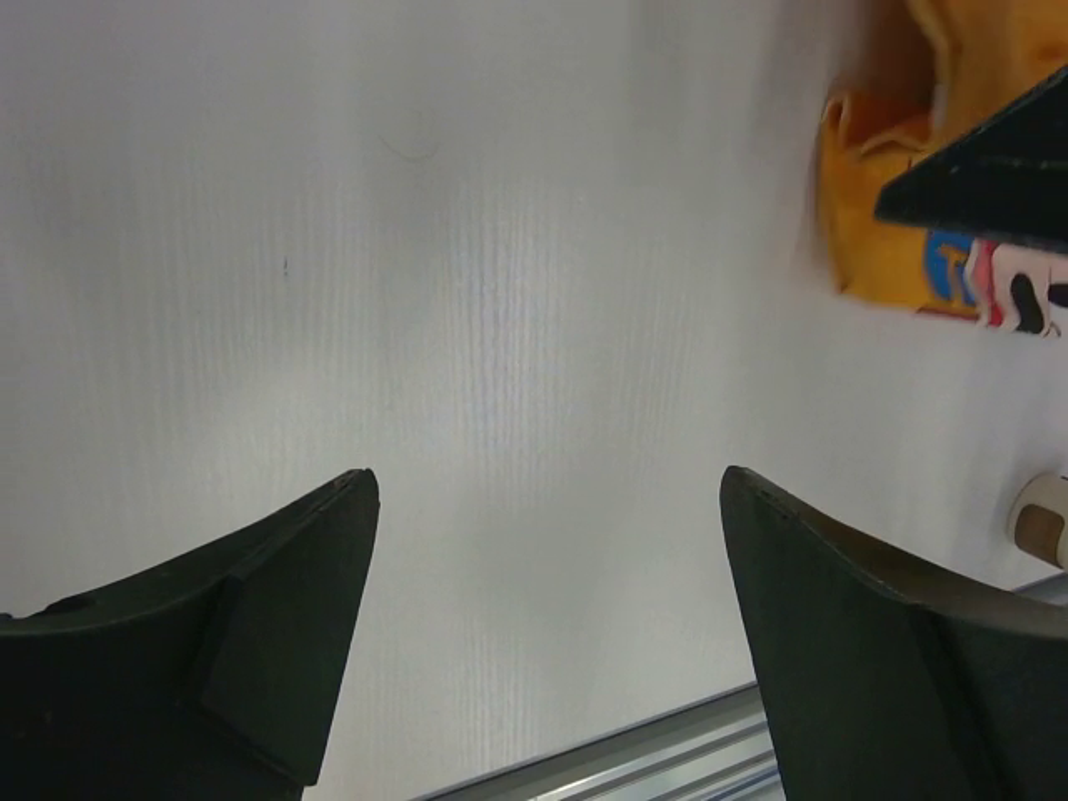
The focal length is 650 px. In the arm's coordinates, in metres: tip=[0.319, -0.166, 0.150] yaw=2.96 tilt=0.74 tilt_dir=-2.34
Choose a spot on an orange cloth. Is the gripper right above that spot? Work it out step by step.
Orange cloth: at (958, 267)
Spot straight below the gripper: (402, 368)
Offset right in the picture ≈ 0.285 m
Offset up in the picture ≈ 0.033 m
Picture right, in the arm's axes = (cos(yaw), sin(yaw)) = (cos(2.96), sin(2.96)) = (-0.984, 0.181)
Picture up, in the arm's axes = (-sin(yaw), cos(yaw)) = (-0.181, -0.984)
Move = offset right · picture right + offset up · picture up = 0.285 · (-0.984, 0.181) + 0.033 · (-0.181, -0.984) = (-0.286, 0.019) m
Target = tip + move = (0.319, -0.166) + (-0.286, 0.019) = (0.033, -0.147) m
Length of the move = √((-0.286)² + 0.019²) = 0.287 m
Lined up (within 0.02 m)? 0.287 ≥ 0.02, so no
